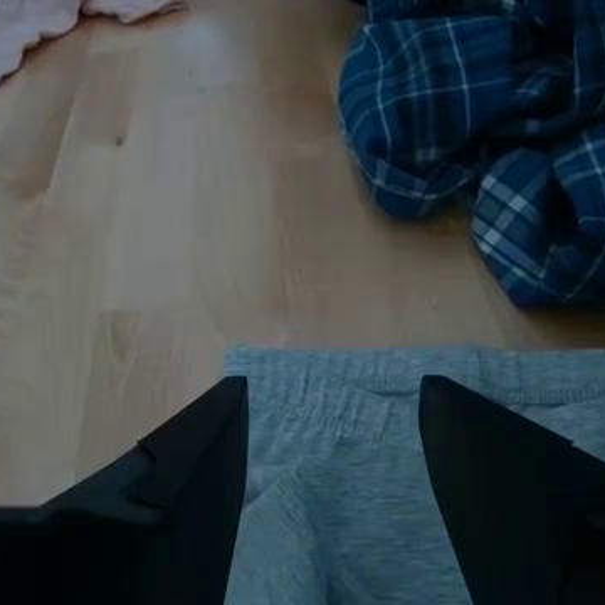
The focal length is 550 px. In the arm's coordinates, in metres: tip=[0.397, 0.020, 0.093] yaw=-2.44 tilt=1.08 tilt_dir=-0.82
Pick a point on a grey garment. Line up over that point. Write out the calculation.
Grey garment: at (341, 540)
Spot straight below the gripper: (338, 544)
Gap right in the image ≈ 0.001 m
Gap up in the image ≈ 0.002 m
Image right, in the arm's axes = (cos(yaw), sin(yaw)) = (cos(-2.44), sin(-2.44)) = (-0.764, -0.645)
Image up, in the arm's axes = (-sin(yaw), cos(yaw)) = (0.645, -0.764)
Move = gap right · image right + gap up · image up = 0.001 · (-0.764, -0.645) + 0.002 · (0.645, -0.764) = (0.001, -0.002) m
New position = tip + move = (0.397, 0.020) + (0.001, -0.002) = (0.398, 0.018) m
Length of the move = √(0.001² + (-0.002)²) = 0.002 m
Already lined up (within 0.02 m)? 0.002 < 0.02, so yes
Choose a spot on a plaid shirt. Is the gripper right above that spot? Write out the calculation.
Plaid shirt: at (518, 106)
Spot straight below the gripper: (338, 544)
Gap right in the image ≈ 0.087 m
Gap up in the image ≈ 0.154 m
Image right, in the arm's axes = (cos(yaw), sin(yaw)) = (cos(-2.44), sin(-2.44)) = (-0.764, -0.645)
Image up, in the arm's axes = (-sin(yaw), cos(yaw)) = (0.645, -0.764)
Move = gap right · image right + gap up · image up = 0.087 · (-0.764, -0.645) + 0.154 · (0.645, -0.764) = (0.033, -0.174) m
New position = tip + move = (0.397, 0.020) + (0.033, -0.174) = (0.430, -0.154) m
Length of the move = √(0.033² + (-0.174)²) = 0.177 m
Lined up (within 0.02 m)? 0.177 ≥ 0.02, so no
